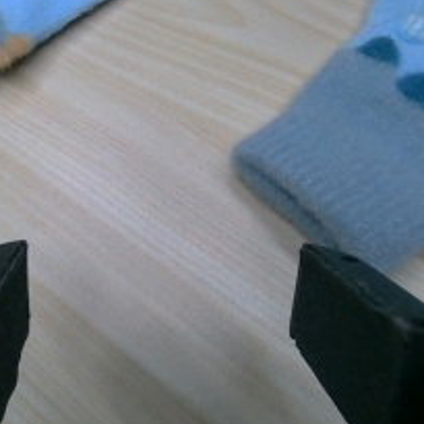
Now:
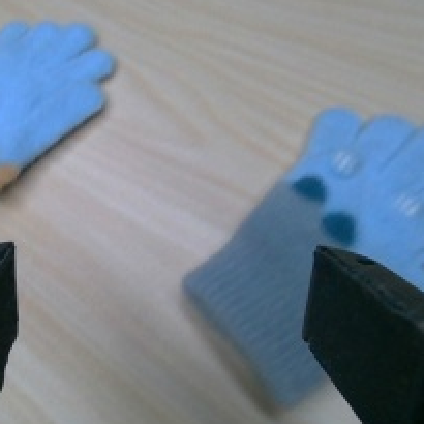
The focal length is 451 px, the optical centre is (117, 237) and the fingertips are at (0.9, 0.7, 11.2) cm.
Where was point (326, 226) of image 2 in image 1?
[401, 89]
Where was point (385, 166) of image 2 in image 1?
out of view
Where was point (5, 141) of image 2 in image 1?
[15, 12]
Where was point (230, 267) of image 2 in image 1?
[294, 129]
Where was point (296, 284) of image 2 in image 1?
[372, 148]
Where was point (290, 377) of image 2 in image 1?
[377, 243]
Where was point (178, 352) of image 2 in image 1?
[229, 233]
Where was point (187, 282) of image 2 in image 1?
[240, 149]
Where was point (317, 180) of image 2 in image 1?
[389, 42]
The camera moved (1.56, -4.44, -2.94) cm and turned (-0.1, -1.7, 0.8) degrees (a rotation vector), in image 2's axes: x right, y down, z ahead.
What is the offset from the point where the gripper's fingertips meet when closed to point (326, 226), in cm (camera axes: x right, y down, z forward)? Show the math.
Match in image 1: (401, 89)
Lens distortion: small
With the camera's turn undone = (401, 89) rotated by (0.1, 1.7, -0.8) degrees = (418, 81)
Parallax in y = 81 - 226 = -145 px
Pixels from centre = 81 - 237 = -156 px
Depth = (focal length * move down - pixels from centre * move ahead) / parallax = (451 * (-4.44) - (-156) * (-2.94)) / (-145) = (-2002.44 - 458.64) / (-145) = -2461.08 / (-145) = 17.0 cm
Right of the camera = (x - centre x) * depth / focal length = (326 - 117) * 17.0 / 451 = 7.9 cm
Down from the camera = (y - centre y) * depth / focal length = (226 - 237) * 17.0 / 451 = -0.4 cm
Offset = (right, down, depth) - fingertips = (7.9, -0.4, 17.0) - (0.9, 0.7, 11.2) = (7.0, -1.1, 5.8) cm
Between the fingers? no
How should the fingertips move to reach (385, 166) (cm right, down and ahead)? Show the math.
Match in image 1: out of view, so can't triangulate
Estimated depth ~ 18.1 cm
Right of the camera ~ 10.9 cm
Down from the camera ~ -2.9 cm
Offset = (right, down, depth) - fingertips = (10.9, -2.9, 18.1) - (0.9, 0.7, 11.2) = (10.0, -3.6, 6.9) cm
Between the fingers? no
